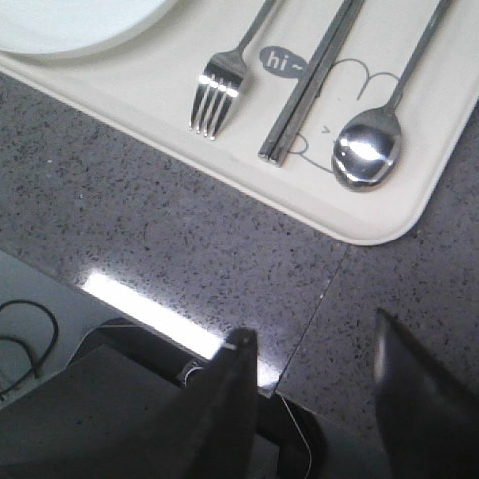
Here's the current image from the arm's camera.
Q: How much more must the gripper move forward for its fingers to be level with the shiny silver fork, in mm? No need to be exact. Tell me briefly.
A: Roughly 198 millimetres.
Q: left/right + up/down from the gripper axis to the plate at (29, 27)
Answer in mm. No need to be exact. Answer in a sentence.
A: To line the gripper up with the plate at (29, 27) in its own frame, it should move 178 millimetres to the left and 80 millimetres up.
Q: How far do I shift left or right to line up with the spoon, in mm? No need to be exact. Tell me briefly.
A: Probably 28 millimetres to the right.
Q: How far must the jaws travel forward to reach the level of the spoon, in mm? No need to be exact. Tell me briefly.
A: 176 millimetres or so.
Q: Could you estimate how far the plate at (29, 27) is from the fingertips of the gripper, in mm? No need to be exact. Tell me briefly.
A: My estimate: 302 millimetres.
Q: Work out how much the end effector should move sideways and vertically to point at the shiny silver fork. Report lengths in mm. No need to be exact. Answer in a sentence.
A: Adjust 56 millimetres to the left and 51 millimetres up.
